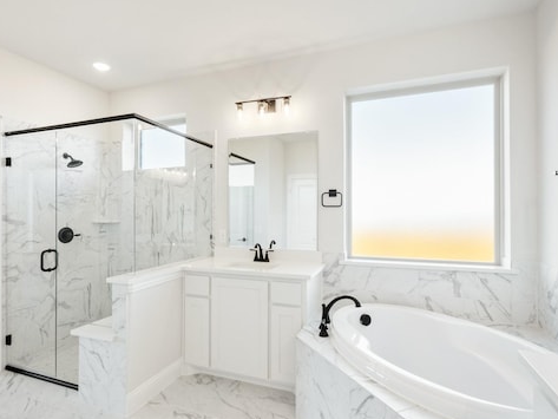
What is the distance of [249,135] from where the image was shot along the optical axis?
3.01 meters

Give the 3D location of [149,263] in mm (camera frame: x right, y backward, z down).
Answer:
(-1005, -2443, 420)

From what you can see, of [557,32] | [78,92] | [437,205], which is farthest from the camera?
[78,92]

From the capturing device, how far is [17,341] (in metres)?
2.67

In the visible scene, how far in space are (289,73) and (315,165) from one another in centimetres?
87

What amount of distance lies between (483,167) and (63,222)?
141 inches

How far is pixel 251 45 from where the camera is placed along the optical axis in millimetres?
2678

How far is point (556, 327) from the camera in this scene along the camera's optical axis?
2046 millimetres

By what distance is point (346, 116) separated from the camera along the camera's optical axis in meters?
2.85

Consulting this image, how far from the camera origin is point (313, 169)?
2.82 meters

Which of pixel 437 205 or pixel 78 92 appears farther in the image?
pixel 78 92

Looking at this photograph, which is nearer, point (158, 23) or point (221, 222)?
point (158, 23)

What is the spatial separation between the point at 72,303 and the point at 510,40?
4119mm

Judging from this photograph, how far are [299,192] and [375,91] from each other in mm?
1091

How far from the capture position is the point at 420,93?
8.78 ft

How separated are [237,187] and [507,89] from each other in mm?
2274

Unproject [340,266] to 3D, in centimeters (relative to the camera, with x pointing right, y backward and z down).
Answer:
(51, -268, 47)

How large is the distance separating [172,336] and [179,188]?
1.27 metres

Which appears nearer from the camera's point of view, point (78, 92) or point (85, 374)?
point (85, 374)

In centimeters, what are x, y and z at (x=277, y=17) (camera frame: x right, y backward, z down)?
(-1, -232, -139)

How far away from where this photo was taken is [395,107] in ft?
9.02

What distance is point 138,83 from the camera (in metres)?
3.39

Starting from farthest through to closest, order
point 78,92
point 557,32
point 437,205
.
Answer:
point 78,92, point 437,205, point 557,32
